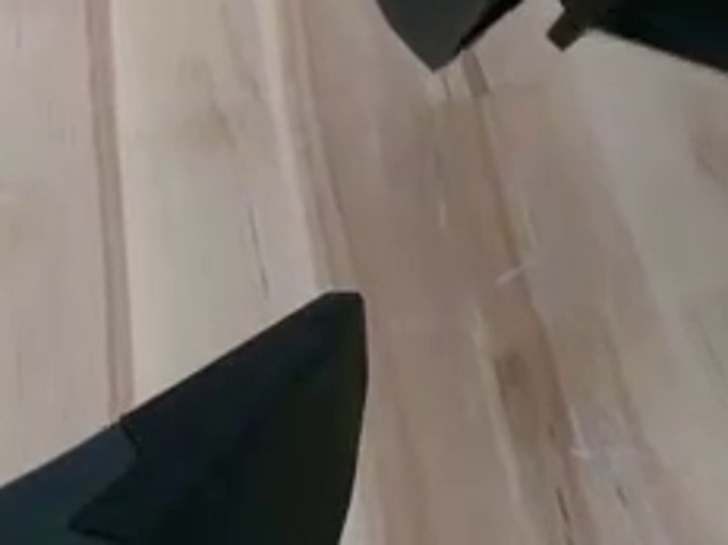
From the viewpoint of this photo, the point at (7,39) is 32.9 centimeters away.
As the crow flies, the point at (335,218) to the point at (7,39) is 12.4 centimeters.
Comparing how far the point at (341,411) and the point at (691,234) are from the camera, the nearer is the point at (341,411).
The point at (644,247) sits 26.4 centimeters from the camera.
